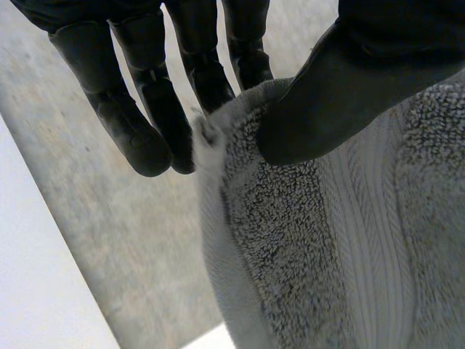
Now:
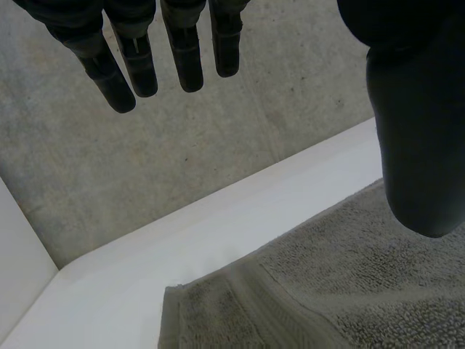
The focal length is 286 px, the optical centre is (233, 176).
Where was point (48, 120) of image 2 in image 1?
[127, 219]
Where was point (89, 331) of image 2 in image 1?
out of view
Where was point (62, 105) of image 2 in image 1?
[141, 203]
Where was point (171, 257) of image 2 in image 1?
out of view
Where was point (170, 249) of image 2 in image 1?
out of view
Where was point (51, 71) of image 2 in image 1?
[131, 173]
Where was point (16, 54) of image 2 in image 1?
[102, 162]
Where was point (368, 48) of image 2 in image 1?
hidden
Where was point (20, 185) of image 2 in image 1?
[101, 286]
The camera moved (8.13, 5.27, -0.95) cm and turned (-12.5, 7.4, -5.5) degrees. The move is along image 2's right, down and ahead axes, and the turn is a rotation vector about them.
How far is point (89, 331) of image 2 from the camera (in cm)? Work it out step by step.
In image 1: out of view, so can't triangulate
Estimated depth ~ 32.1 cm
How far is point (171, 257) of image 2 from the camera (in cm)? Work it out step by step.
In image 1: out of view, so can't triangulate
Estimated depth ~ 42.2 cm
